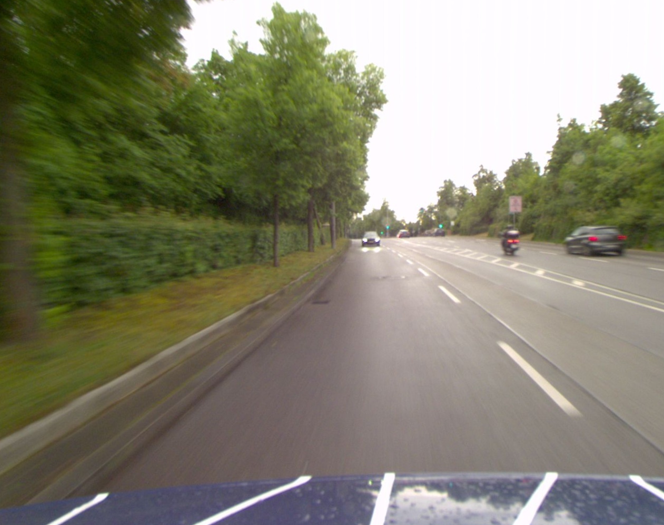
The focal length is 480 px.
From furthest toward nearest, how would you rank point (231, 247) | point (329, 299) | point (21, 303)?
point (231, 247), point (329, 299), point (21, 303)

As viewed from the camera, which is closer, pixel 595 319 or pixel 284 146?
pixel 595 319

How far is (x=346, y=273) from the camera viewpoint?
18775 millimetres

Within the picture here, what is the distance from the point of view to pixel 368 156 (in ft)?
84.4

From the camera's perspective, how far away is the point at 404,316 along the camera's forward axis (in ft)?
30.9

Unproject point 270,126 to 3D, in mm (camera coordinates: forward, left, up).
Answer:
(15342, 1821, 4336)

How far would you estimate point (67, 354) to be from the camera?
5.51 m

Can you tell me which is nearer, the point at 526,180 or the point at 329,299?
the point at 329,299

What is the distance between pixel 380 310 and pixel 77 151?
29.2 ft

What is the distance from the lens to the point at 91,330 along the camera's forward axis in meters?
6.46

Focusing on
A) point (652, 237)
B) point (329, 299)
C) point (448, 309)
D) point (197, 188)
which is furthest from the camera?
point (652, 237)

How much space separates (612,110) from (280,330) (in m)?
65.5

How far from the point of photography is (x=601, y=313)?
335 inches

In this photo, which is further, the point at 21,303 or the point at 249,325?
the point at 249,325

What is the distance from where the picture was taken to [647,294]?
10.3 m

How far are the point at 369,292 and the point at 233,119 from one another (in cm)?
575

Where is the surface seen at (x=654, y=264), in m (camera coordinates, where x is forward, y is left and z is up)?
(16.82, -12.31, -0.07)

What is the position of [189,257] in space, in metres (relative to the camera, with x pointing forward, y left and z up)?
(10.04, 2.74, 0.13)

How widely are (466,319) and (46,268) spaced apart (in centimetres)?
644

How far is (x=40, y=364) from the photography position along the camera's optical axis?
4.95 m

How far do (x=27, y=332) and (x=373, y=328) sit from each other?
4.91 metres

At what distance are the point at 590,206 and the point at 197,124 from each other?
24.6 metres

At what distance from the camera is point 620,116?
5177cm
